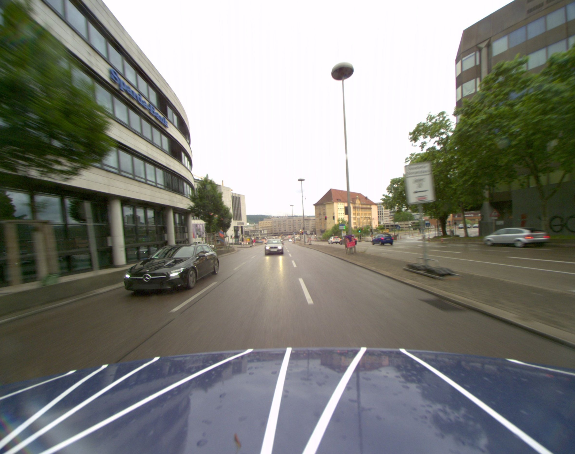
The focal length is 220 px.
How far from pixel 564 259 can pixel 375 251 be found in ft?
33.0

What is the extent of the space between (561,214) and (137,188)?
3869 centimetres

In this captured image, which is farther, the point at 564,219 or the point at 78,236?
the point at 564,219

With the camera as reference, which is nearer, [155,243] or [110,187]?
[110,187]

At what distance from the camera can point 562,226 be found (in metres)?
21.5

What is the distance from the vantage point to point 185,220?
3010 centimetres

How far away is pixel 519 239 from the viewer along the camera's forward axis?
53.8 feet

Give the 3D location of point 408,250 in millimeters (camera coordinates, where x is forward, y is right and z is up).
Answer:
(18174, 10029, -1999)

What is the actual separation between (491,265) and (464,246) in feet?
46.0

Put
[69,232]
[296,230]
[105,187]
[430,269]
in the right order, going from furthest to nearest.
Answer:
1. [296,230]
2. [105,187]
3. [69,232]
4. [430,269]

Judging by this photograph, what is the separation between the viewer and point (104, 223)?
53.5 ft

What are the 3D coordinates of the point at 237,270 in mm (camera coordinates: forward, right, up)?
(11171, -2573, -2263)

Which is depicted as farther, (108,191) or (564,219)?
(564,219)

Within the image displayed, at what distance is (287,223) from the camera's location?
241 feet

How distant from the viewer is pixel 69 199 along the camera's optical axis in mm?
12958

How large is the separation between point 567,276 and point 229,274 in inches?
474

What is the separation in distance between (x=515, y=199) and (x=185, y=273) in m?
35.8

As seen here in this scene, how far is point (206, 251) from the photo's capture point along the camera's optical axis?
9.20m

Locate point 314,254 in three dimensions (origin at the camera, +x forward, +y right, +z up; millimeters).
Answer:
(18796, 2340, -2421)

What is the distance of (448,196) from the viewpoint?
2743cm

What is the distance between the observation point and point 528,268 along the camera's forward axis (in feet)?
26.9

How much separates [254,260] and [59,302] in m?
10.9

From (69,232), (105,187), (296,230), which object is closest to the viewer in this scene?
(69,232)
